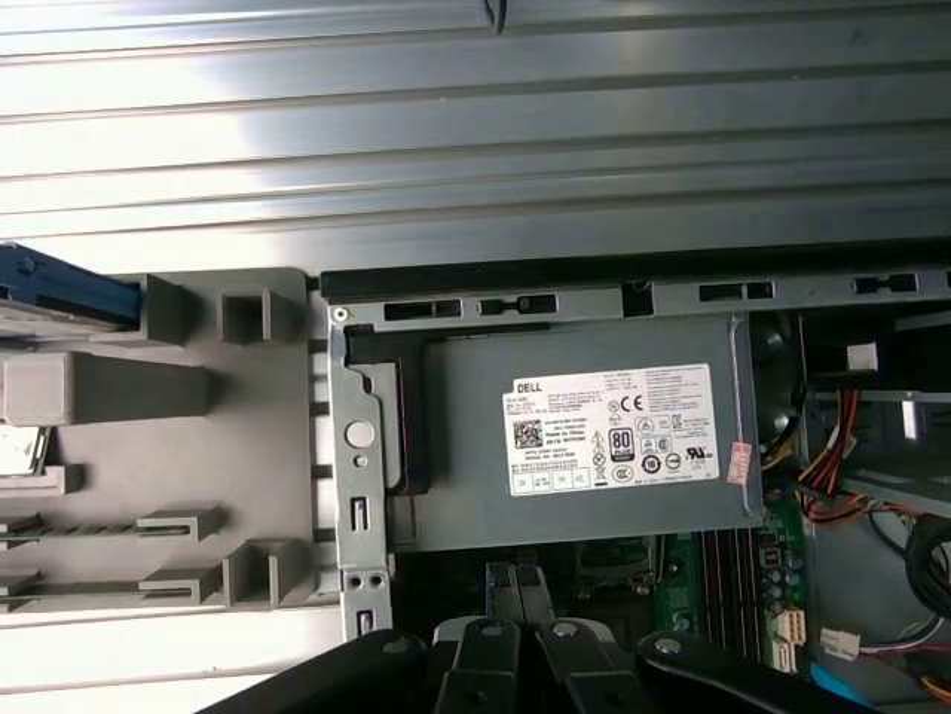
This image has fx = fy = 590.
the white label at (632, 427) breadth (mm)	42
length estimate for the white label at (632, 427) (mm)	76
